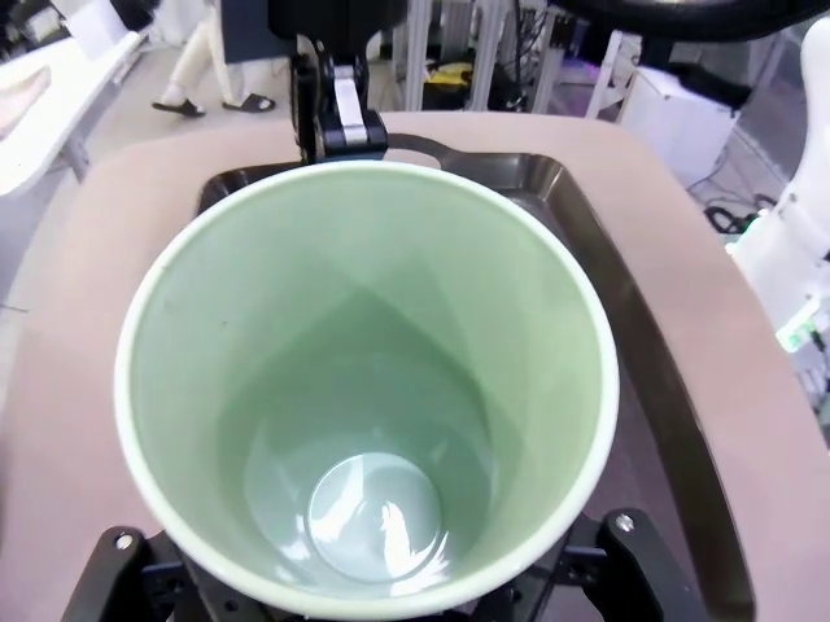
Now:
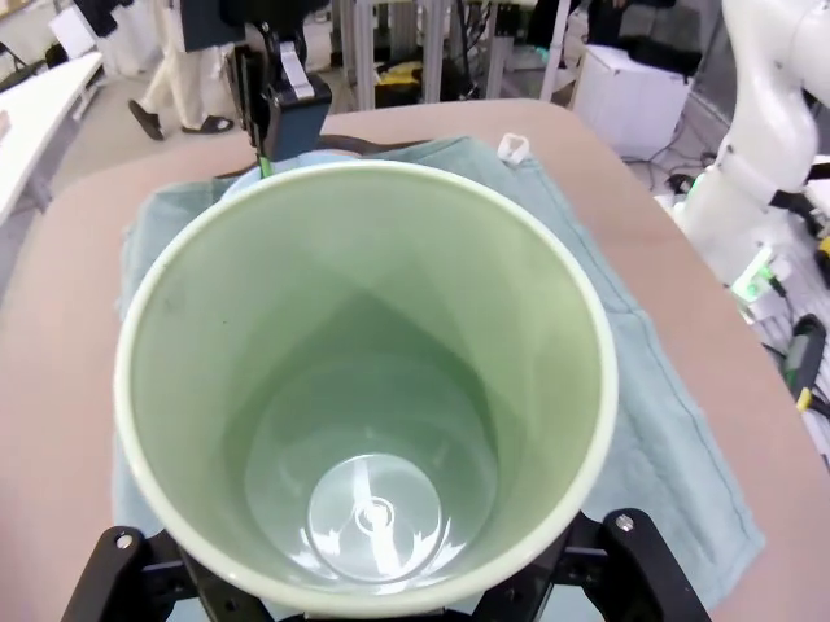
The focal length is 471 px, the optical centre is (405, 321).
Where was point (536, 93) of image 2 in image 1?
[582, 109]
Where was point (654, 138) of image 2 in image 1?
[695, 167]
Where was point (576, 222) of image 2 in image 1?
[648, 258]
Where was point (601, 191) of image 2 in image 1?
[671, 227]
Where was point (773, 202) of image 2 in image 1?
[826, 257]
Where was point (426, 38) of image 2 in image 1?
[479, 41]
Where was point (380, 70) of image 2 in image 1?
[430, 68]
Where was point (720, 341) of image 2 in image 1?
[774, 396]
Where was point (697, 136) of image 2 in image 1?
[736, 170]
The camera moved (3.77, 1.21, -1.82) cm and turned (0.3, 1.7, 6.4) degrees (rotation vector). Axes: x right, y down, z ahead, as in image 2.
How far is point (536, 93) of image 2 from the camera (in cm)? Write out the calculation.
Same point in image 1: (582, 109)
Lens distortion: too large to triangulate
Depth: about 231.6 cm
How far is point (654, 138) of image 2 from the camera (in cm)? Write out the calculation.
Same point in image 1: (695, 167)
Lens distortion: too large to triangulate
Depth: about 186.5 cm
